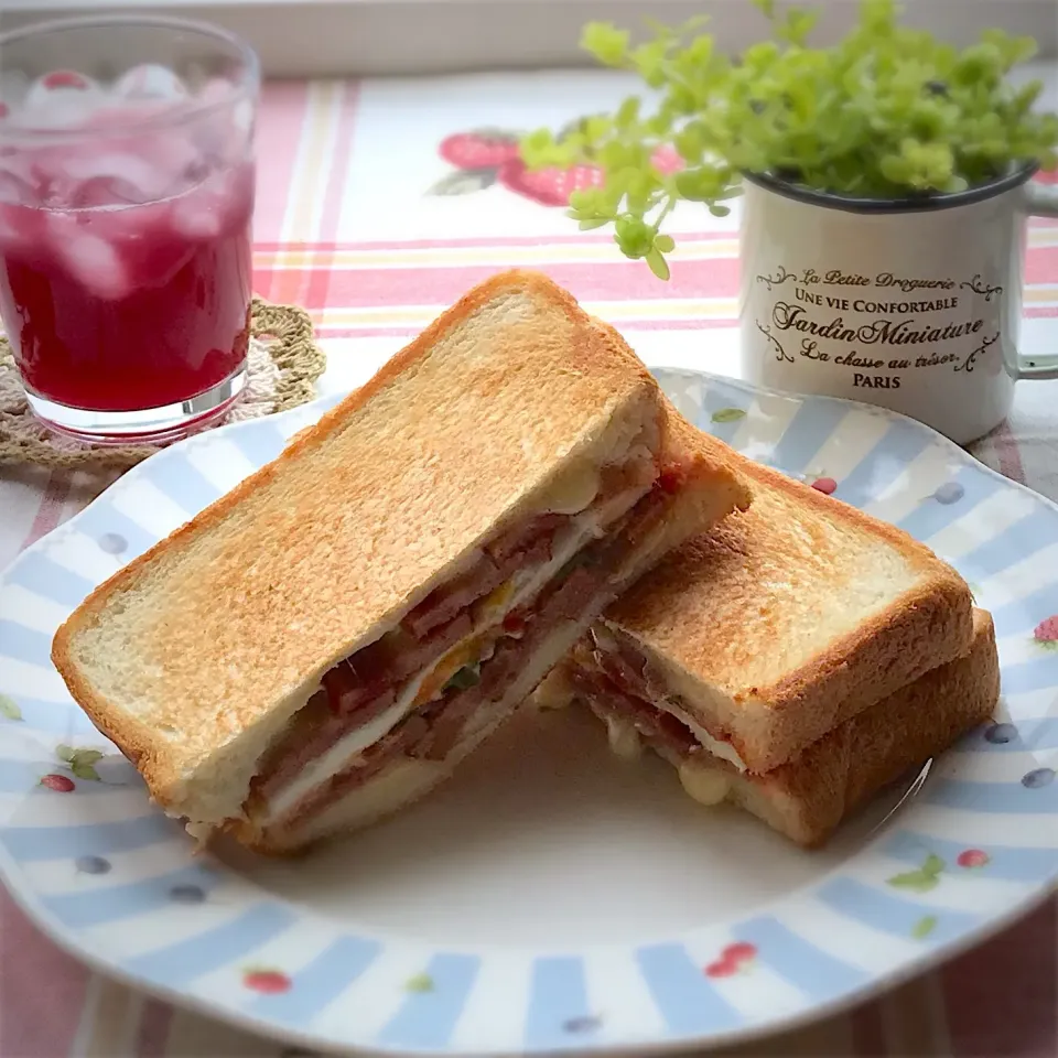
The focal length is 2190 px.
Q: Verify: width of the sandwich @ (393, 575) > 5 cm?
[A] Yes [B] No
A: [A] Yes
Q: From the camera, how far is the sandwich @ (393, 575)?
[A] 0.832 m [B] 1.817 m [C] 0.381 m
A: [C] 0.381 m
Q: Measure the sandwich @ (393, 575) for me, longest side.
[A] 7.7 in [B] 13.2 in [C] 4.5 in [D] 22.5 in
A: [C] 4.5 in
